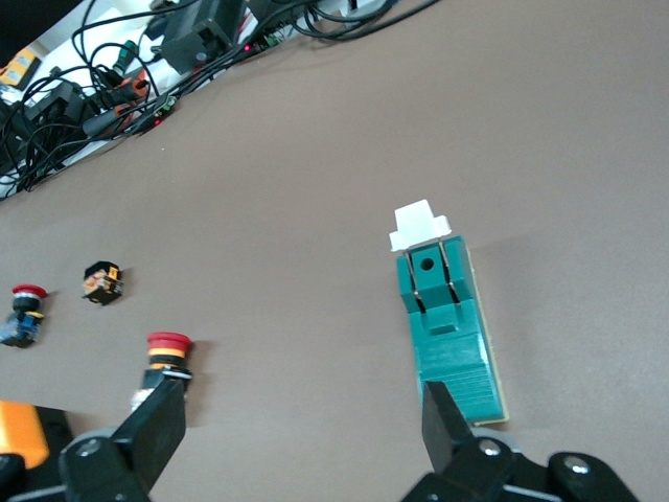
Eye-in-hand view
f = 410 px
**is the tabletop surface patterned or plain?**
It's a plain brownish-grey with no obvious pattern.

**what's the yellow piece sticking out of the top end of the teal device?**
The piece at the top end of the teal device is white, not yellow.

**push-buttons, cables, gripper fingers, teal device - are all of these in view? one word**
Yes

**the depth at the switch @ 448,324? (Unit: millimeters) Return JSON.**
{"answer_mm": 243}

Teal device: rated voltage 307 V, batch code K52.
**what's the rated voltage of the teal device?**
307 V

